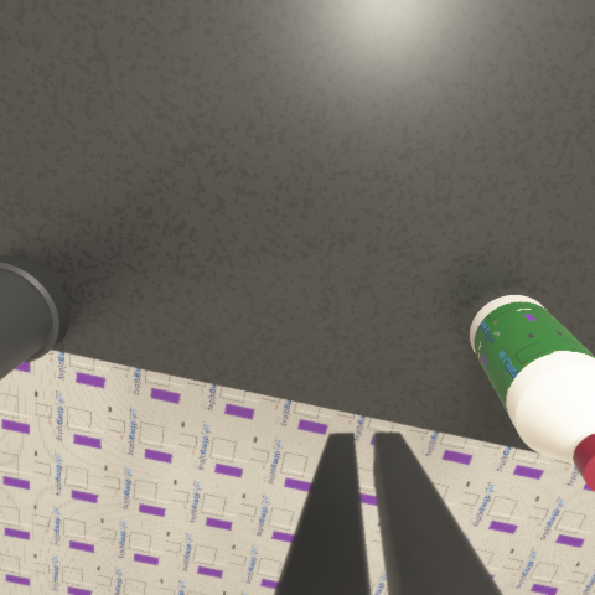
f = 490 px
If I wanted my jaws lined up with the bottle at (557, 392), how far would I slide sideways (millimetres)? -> right 121 mm
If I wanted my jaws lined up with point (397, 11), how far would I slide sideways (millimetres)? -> right 39 mm
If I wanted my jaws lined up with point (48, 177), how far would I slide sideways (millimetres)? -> left 221 mm
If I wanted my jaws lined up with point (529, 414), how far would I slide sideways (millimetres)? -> right 110 mm
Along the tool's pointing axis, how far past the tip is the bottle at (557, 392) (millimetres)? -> 124 mm
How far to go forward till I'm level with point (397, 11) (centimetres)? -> 26.4 cm
